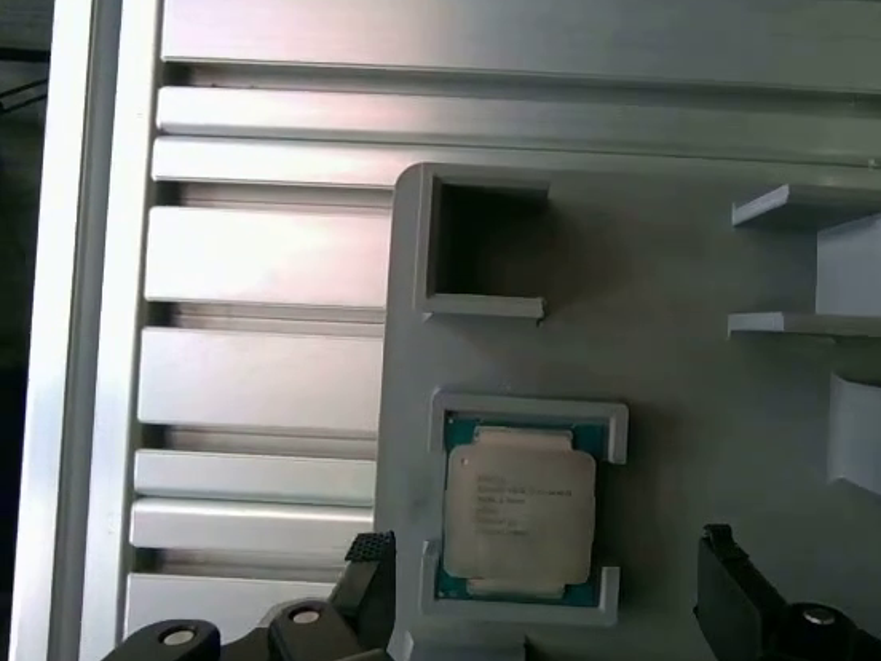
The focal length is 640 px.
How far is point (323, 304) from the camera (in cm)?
20.6
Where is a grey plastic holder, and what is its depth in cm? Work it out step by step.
Location: (859, 230)
Edge pixels: (818, 333), (822, 189)
Size in the image = sqrt((822 - 818)**2 + (333 - 189)**2) = 144 px
True size ~ 3.8 cm
Distance from the camera = focal length * true size / size in the image = 640 * 3.8 / 144 = 16.9 cm
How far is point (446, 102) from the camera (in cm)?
20.8
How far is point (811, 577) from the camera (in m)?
0.20
